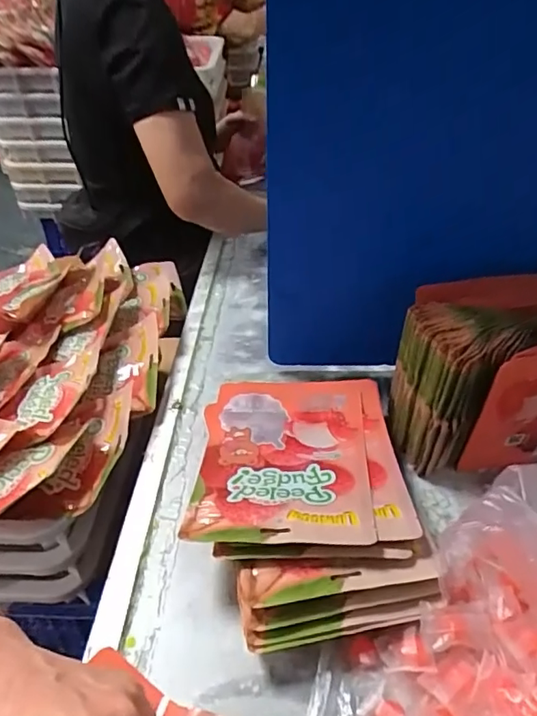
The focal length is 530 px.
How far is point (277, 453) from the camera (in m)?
0.488
